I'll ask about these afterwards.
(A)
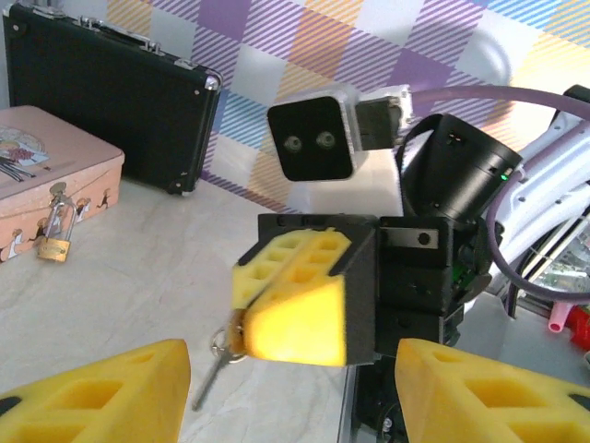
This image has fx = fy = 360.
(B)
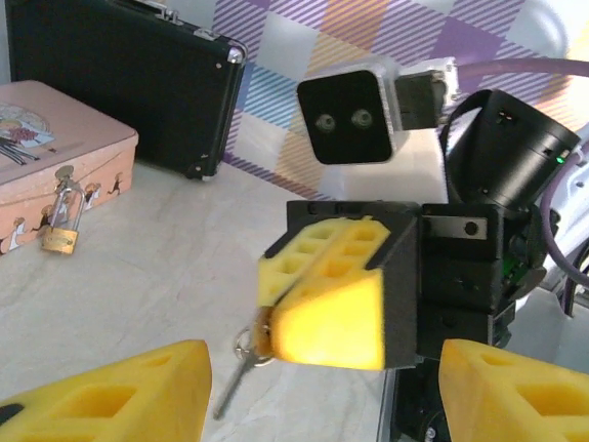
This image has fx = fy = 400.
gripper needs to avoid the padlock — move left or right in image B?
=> right
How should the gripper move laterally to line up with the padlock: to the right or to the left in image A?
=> left
